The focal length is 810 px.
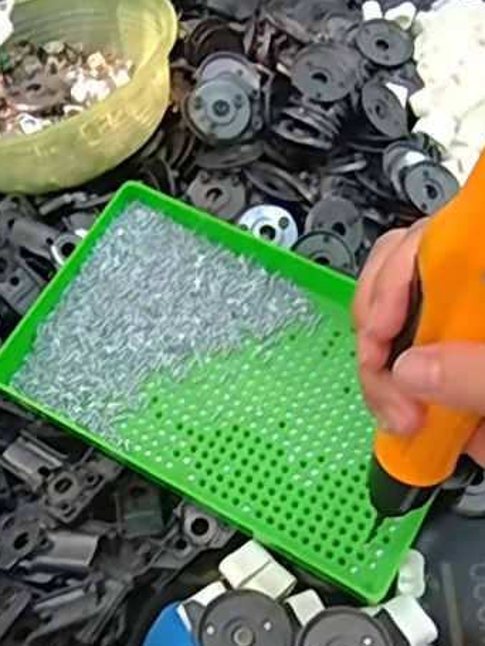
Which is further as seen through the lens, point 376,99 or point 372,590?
point 376,99

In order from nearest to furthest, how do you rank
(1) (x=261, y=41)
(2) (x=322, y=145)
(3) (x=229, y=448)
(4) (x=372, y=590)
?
(4) (x=372, y=590) < (3) (x=229, y=448) < (2) (x=322, y=145) < (1) (x=261, y=41)

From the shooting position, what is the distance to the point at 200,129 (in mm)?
538

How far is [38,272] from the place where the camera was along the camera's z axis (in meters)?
0.508

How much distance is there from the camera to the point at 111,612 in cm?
37.9

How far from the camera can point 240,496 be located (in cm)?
42.3

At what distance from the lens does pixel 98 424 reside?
1.474 feet

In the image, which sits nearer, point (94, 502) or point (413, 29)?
point (94, 502)

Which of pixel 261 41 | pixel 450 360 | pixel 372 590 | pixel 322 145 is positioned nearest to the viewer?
pixel 450 360

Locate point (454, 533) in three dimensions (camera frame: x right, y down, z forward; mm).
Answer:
(114, 113, 429)

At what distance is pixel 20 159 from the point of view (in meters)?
0.526

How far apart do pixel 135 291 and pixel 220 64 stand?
0.186m

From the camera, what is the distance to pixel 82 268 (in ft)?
1.569

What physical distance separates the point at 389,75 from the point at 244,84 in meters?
0.134

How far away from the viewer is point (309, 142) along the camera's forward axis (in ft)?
1.767

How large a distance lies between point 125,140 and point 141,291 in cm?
11.5

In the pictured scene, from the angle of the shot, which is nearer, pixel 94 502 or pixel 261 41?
pixel 94 502

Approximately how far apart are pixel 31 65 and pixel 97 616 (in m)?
0.406

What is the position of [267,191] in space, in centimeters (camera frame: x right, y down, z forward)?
(1.6, -8.2, 51.7)

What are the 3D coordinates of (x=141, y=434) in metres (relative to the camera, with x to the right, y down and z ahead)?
(-0.056, 0.062, 0.444)

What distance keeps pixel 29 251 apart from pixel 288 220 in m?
0.163

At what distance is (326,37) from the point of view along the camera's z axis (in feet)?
2.066

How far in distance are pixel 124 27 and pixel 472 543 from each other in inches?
17.06
